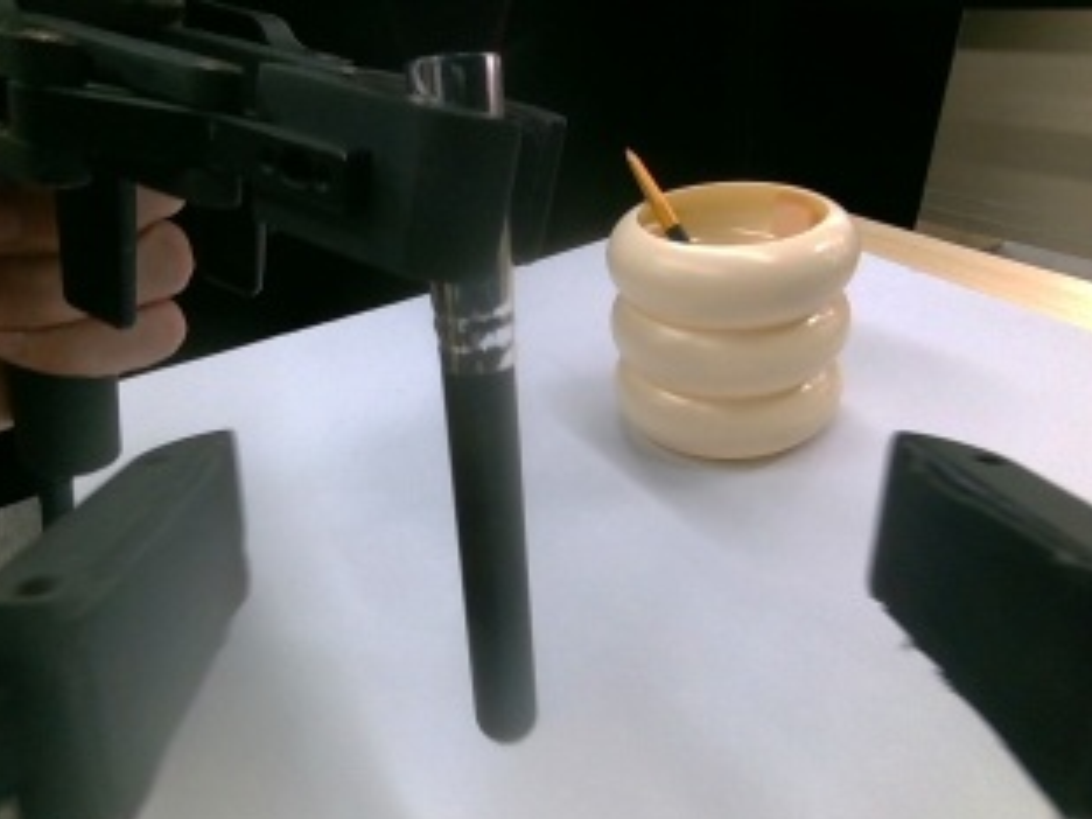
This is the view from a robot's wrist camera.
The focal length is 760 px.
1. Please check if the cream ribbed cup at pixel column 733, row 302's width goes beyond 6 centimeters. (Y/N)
Y
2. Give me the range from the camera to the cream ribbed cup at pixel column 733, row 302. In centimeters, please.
Close to 28.6 centimeters.
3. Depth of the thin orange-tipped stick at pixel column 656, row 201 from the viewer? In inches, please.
Roughly 13.2 inches.
